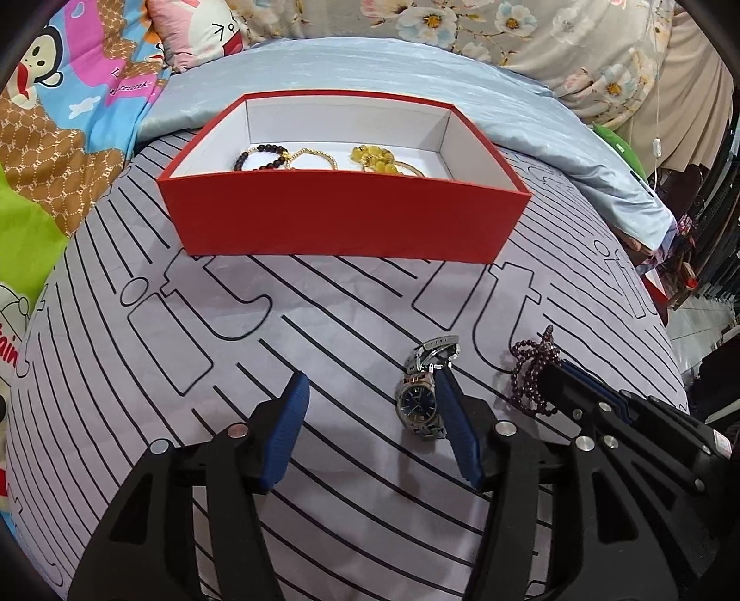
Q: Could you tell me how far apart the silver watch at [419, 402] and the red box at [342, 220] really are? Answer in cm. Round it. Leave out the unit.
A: 11
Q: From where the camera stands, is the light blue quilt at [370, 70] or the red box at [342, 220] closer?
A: red box
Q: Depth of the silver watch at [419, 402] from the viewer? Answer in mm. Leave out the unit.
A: 131
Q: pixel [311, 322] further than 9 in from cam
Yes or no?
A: no
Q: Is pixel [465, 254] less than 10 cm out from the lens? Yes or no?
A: no
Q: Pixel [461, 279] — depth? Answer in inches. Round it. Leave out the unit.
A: 7
